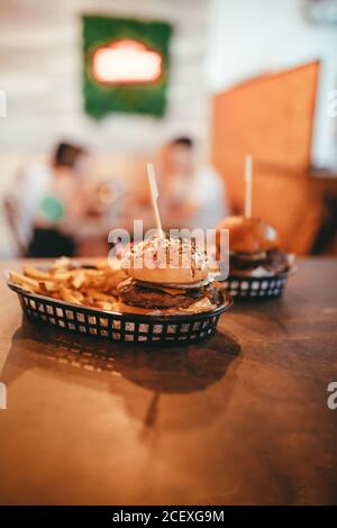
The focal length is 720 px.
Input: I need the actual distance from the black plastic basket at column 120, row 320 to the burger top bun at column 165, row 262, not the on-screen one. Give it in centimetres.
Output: The distance is about 8 centimetres.
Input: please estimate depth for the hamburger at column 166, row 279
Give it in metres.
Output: Its depth is about 0.81 metres.
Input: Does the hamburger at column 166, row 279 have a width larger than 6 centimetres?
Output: Yes.
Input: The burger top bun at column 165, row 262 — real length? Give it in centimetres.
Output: Approximately 10 centimetres.
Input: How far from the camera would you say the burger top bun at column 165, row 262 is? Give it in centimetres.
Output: The burger top bun at column 165, row 262 sits about 81 centimetres away.
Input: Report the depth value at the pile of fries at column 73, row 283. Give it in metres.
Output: Approximately 0.89 metres.
